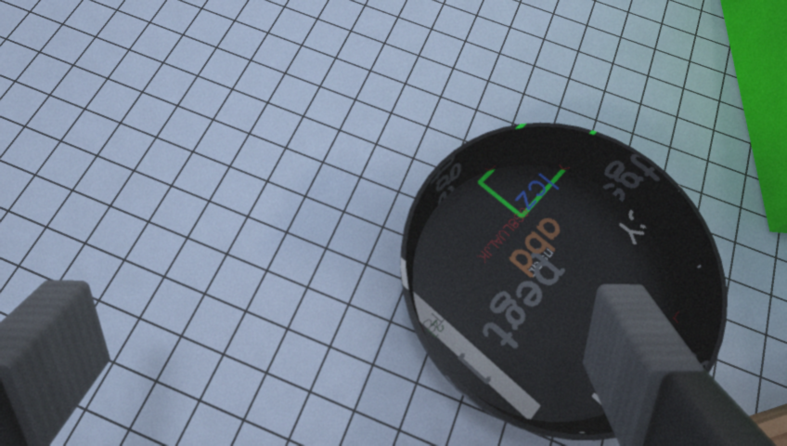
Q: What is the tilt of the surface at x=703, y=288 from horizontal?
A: 80°
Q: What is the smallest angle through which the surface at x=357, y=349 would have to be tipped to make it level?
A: 0°
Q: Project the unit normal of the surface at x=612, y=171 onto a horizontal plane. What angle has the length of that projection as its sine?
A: 76°
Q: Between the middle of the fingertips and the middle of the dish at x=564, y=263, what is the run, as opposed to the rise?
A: 0.058 metres
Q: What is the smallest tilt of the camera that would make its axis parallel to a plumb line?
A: 22°
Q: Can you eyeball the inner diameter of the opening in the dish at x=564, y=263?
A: 0.080 metres
